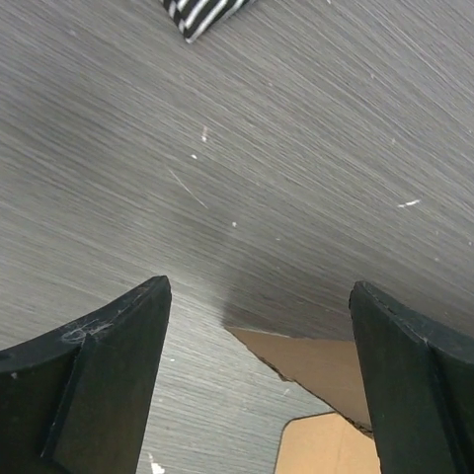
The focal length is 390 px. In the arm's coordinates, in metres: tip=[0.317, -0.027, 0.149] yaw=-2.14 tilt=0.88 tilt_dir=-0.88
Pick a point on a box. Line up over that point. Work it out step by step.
Box: at (328, 443)
Spot straight below the gripper: (191, 251)
Error right in the image ~ 0.116 m
Error up in the image ~ -0.169 m
Image right, in the arm's axes = (cos(yaw), sin(yaw)) = (cos(-2.14), sin(-2.14)) = (-0.539, -0.842)
Image up, in the arm's axes = (-sin(yaw), cos(yaw)) = (0.842, -0.539)
Move = error right * image right + error up * image up = 0.116 * (-0.539, -0.842) + (-0.169) * (0.842, -0.539) = (-0.205, -0.007) m
Target = tip + move = (0.317, -0.027) + (-0.205, -0.007) = (0.112, -0.034) m
Distance to move = sqrt((-0.205)**2 + (-0.007)**2) = 0.205 m
Already lined up (within 0.02 m)? 0.205 >= 0.02, so no
